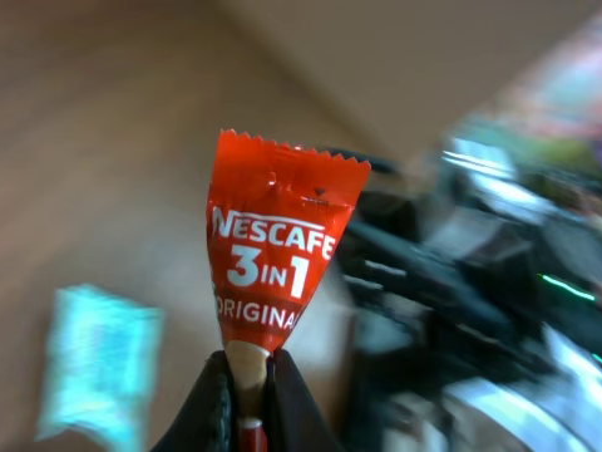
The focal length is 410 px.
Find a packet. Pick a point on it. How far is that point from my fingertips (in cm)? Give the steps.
Where the fingertips would meet: pixel (251, 371), depth ≈ 9.5 cm
Packet: pixel (286, 188), depth ≈ 9.6 cm
Forward = object depth - fingertip depth = 9.6 - 9.5 = 0.1 cm
Right of the fingertips ≈ 0.8 cm
Down from the fingertips ≈ -4.3 cm
Total distance = √(forward² + right² + down²) = √(0.1² + 0.8² + (-4.3)²) = 4.4 cm
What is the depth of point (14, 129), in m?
0.380
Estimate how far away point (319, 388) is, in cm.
45.4
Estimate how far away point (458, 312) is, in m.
0.321
